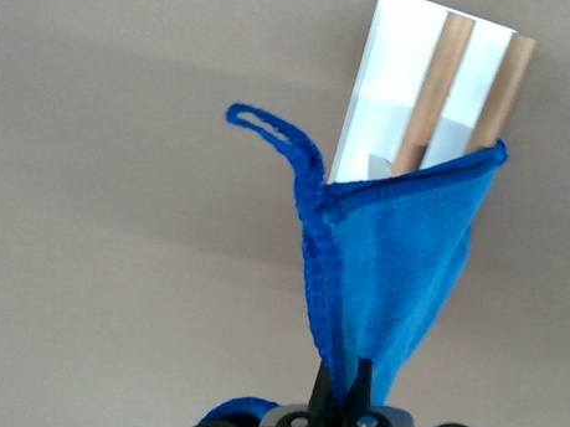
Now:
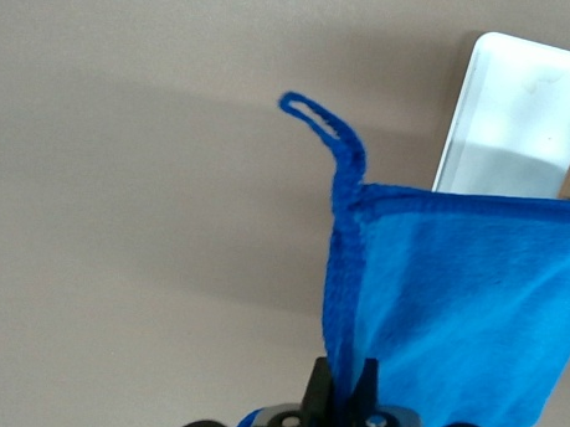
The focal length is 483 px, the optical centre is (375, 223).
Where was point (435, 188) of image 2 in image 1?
[344, 139]
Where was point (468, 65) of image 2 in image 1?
[371, 23]
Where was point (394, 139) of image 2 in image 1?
[306, 87]
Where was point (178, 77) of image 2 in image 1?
[107, 15]
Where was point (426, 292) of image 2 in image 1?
moved
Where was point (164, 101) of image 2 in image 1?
[94, 37]
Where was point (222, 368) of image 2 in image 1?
[150, 296]
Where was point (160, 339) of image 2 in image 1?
[91, 265]
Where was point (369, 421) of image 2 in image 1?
on the gripper
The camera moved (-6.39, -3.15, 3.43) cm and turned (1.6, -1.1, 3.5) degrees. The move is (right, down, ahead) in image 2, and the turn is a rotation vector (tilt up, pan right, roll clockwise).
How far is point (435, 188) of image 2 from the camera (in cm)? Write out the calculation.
In image 1: (344, 139)
Lens distortion: small
With the camera's turn undone = (344, 139) rotated by (-1.6, 1.1, -3.5) degrees = (349, 155)
Disparity in x = 349 - 435 = -86 px
Pixels from centre = 349 - 375 = -26 px
Depth = (focal length · move right - pixels from centre · move ahead) / disparity = (483 · (-6.39) - (-26) · 3.43) / (-86) = (-3086.37 - (-89.18)) / (-86) = -2997.19 / (-86) = 34.9 cm
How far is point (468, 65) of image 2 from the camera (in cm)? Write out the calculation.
In image 1: (371, 23)
Lens distortion: small
With the camera's turn undone = (371, 23) rotated by (-1.6, 1.1, -3.5) degrees = (369, 39)
Disparity in x = 369 - 468 = -99 px
Pixels from centre = 369 - 375 = -6 px
Depth = (focal length · move right - pixels from centre · move ahead) / disparity = (483 · (-6.39) - (-6) · 3.43) / (-99) = (-3086.37 - (-20.58)) / (-99) = -3065.79 / (-99) = 31.0 cm
